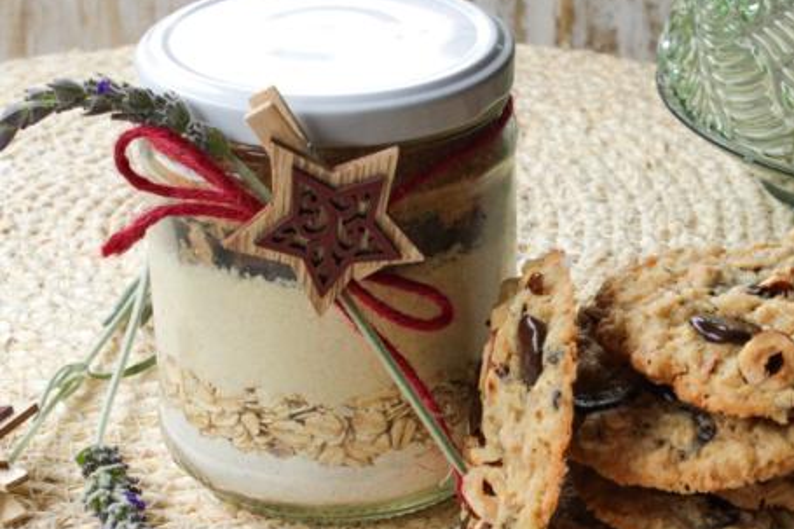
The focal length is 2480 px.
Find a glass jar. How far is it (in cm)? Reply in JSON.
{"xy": [255, 311], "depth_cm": 53.2}
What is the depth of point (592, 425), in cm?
50.7
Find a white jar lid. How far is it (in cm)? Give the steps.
Position in the image: (335, 58)
Opposite edges: (140, 51), (510, 65)
Span in the image = √((510 − 140)² + (65 − 51)²) = 370 px
Actual span ≈ 7.9 cm
Distance = focal length × actual span ÷ span in the image = 2480 × 7.9 ÷ 370 = 53.0 cm
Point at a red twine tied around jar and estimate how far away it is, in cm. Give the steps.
Position in the image: (246, 206)
Opposite edges: (114, 158), (449, 301)
Span in the image = √((449 − 114)² + (301 − 158)²) = 364 px
Actual span ≈ 7.6 cm
Distance = focal length × actual span ÷ span in the image = 2480 × 7.6 ÷ 364 = 51.8 cm
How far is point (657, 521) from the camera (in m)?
0.50
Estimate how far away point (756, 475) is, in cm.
48.9
